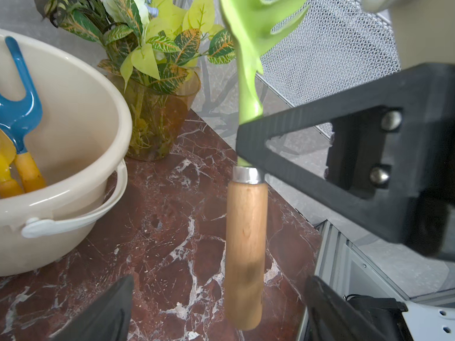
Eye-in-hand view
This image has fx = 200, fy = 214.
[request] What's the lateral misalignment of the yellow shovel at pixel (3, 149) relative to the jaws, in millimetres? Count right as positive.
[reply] -233
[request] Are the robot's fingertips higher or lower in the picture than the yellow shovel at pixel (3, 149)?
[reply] lower
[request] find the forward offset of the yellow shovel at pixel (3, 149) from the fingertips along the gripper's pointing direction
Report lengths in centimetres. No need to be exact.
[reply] 14
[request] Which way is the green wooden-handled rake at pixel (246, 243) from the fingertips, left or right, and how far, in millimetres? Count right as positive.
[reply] 15
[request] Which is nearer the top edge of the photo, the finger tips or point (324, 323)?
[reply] the finger tips
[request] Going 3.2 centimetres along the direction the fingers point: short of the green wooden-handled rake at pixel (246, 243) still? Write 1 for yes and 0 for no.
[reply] 0
